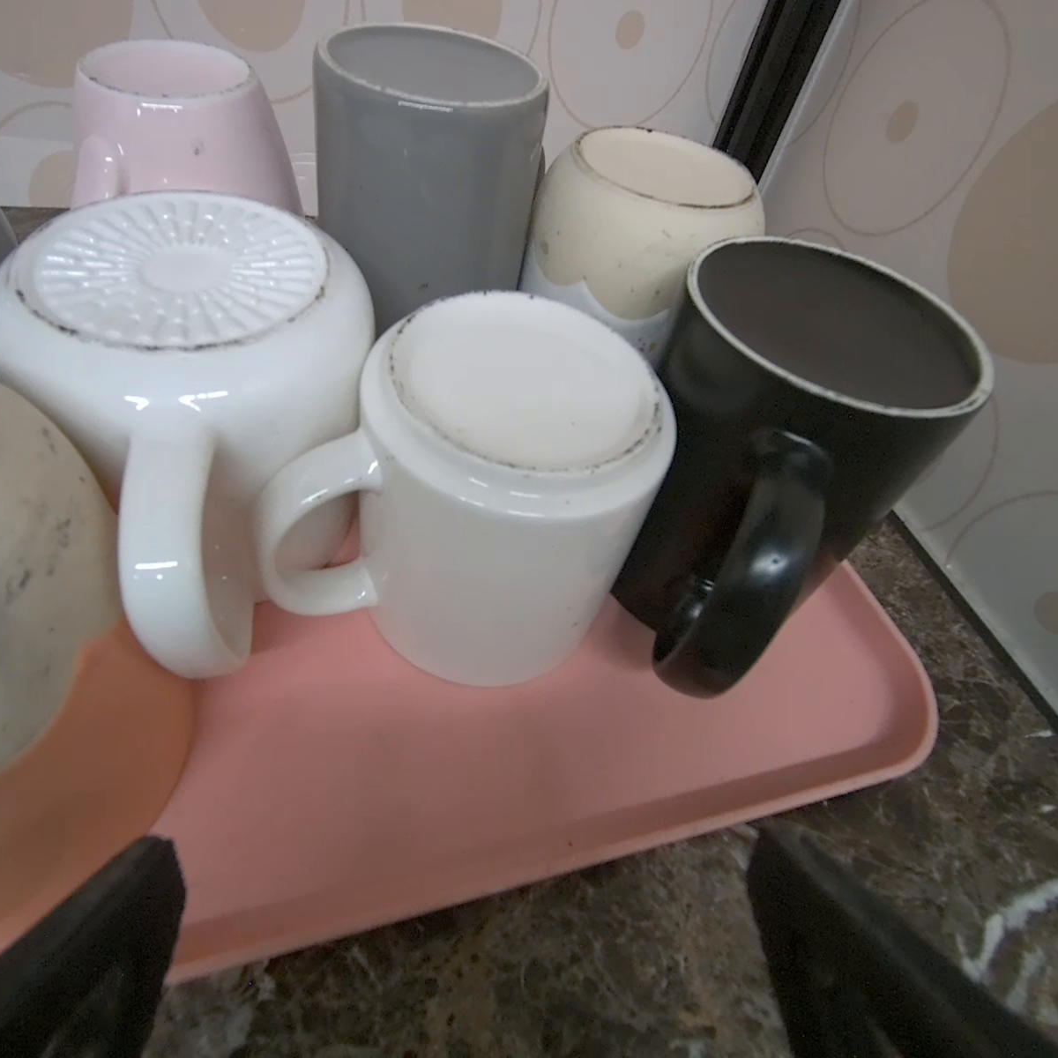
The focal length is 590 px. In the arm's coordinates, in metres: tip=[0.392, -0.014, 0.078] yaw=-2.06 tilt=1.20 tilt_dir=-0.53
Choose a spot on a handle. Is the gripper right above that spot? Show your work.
Handle: pixel (723, 622)
Where the gripper would land: (430, 940)
Error right in the picture ≈ 0.058 m
Error up in the picture ≈ 0.047 m
Picture right, in the arm's axes = (cos(yaw), sin(yaw)) = (cos(-2.06), sin(-2.06)) = (-0.470, -0.883)
Picture up, in the arm's axes = (-sin(yaw), cos(yaw)) = (0.883, -0.470)
Move = error right × picture right + error up × picture up = 0.058 × (-0.470, -0.883) + 0.047 × (0.883, -0.470) = (0.014, -0.073) m
New position = tip + move = (0.392, -0.014) + (0.014, -0.073) = (0.406, -0.087) m
Length of the move = √(0.014² + (-0.073)²) = 0.074 m
Lined up (within 0.02 m)? 0.074 ≥ 0.02, so no
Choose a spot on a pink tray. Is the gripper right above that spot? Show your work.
Pink tray: pixel (376, 795)
Where the gripper would land: (430, 940)
Error right in the picture ≈ -0.016 m
Error up in the picture ≈ 0.031 m
Picture right, in the arm's axes = (cos(yaw), sin(yaw)) = (cos(-2.06), sin(-2.06)) = (-0.470, -0.883)
Picture up, in the arm's axes = (-sin(yaw), cos(yaw)) = (0.883, -0.470)
Move = error right × picture right + error up × picture up = -0.016 × (-0.470, -0.883) + 0.031 × (0.883, -0.470) = (0.035, 0.000) m
New position = tip + move = (0.392, -0.014) + (0.035, 0.000) = (0.427, -0.014) m
Length of the move = √(0.035² + 0.000²) = 0.035 m
Lined up (within 0.02 m)? 0.035 ≥ 0.02, so no
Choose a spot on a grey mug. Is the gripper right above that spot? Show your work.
Grey mug: pixel (428, 100)
Where the gripper would land: (430, 940)
Error right in the picture ≈ -0.016 m
Error up in the picture ≈ 0.174 m
Picture right, in the arm's axes = (cos(yaw), sin(yaw)) = (cos(-2.06), sin(-2.06)) = (-0.470, -0.883)
Picture up, in the arm's axes = (-sin(yaw), cos(yaw)) = (0.883, -0.470)
Move = error right × picture right + error up × picture up = -0.016 × (-0.470, -0.883) + 0.174 × (0.883, -0.470) = (0.161, -0.068) m
New position = tip + move = (0.392, -0.014) + (0.161, -0.068) = (0.553, -0.082) m
Length of the move = √(0.161² + (-0.068)²) = 0.175 m
Lined up (within 0.02 m)? 0.175 ≥ 0.02, so no
